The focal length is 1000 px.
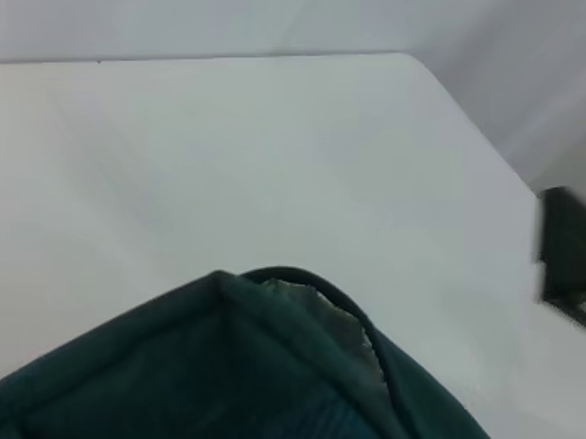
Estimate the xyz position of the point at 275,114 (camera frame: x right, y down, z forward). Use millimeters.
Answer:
(-12, -69, 666)

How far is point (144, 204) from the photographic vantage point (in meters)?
0.520

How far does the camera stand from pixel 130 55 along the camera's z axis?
1.941ft

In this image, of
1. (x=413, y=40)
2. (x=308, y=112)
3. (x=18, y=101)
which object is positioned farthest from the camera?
(x=413, y=40)

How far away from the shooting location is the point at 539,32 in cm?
104.7

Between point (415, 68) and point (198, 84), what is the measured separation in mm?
285

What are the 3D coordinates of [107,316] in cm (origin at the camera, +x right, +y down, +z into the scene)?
(-8.4, 4.4, 44.9)

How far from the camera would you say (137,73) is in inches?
23.40

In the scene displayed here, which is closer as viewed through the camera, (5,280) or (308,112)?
(5,280)

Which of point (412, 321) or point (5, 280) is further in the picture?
point (412, 321)

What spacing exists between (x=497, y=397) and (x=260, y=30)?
280 mm

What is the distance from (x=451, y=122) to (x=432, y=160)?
81mm

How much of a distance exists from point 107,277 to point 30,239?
40 millimetres

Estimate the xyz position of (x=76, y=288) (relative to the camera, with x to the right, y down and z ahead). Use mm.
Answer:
(-98, 31, 449)

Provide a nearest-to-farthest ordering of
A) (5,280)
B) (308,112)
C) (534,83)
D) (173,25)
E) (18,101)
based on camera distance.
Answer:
(5,280) → (18,101) → (173,25) → (308,112) → (534,83)

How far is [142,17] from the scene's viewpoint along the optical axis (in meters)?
0.564

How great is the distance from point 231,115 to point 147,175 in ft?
0.363

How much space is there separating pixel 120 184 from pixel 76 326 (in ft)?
0.349

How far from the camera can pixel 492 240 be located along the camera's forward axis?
74.4 cm

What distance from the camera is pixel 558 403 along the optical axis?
0.652 metres

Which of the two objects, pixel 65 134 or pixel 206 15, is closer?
pixel 65 134

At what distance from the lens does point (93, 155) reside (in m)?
0.520

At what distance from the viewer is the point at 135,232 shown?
0.501m
